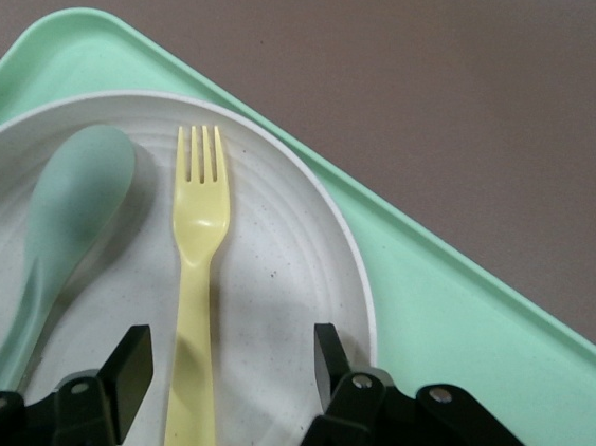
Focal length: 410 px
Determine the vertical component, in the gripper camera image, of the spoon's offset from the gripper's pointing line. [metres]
In the eye-in-hand camera, the up/down gap between the gripper's aim and the spoon is 0.062 m up.
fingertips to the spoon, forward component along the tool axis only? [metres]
Projected onto the approach axis, the distance from the fingertips to the spoon comes to 0.007 m.
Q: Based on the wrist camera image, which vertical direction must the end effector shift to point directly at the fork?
Going by the hand-eye camera, the hand must shift toward the fork up.
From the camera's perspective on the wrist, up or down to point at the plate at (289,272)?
Seen from the hand camera, aiming at the plate calls for a shift up.
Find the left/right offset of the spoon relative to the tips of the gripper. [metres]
To line the gripper up with the spoon, it needs to move 0.060 m to the left.
